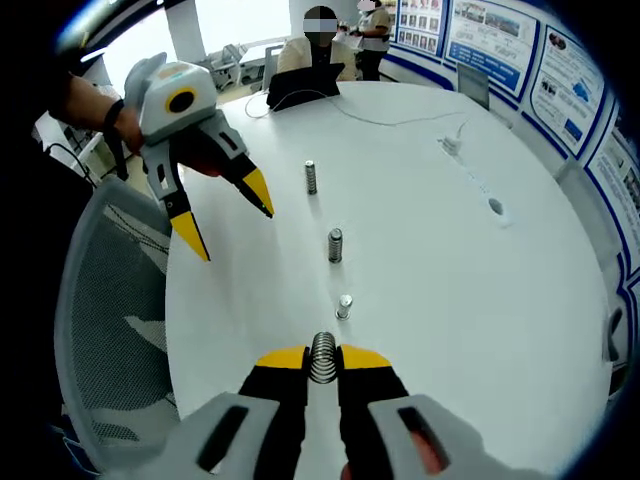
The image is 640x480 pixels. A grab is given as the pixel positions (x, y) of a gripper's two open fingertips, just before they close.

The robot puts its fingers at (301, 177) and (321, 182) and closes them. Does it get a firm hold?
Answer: Yes

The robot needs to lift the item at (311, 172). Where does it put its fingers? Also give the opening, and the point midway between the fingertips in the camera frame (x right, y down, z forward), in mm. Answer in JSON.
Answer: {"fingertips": [[298, 181], [322, 178]], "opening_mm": 35, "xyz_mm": [-19, -99, 295]}

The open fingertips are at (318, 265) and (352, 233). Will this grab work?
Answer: Yes

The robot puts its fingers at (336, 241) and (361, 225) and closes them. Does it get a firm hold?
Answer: No

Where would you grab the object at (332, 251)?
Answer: [[319, 247], [350, 249]]

